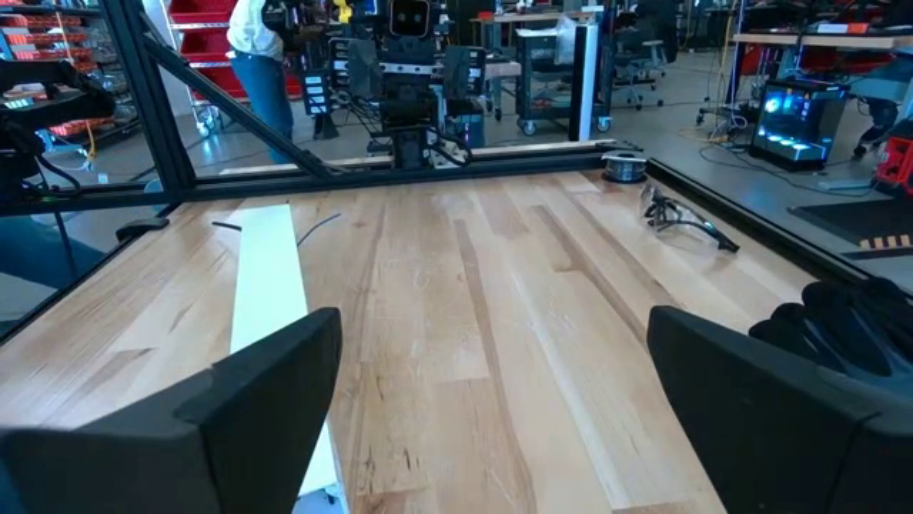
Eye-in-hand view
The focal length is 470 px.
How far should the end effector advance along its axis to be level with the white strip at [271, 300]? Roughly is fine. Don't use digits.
twenty centimetres
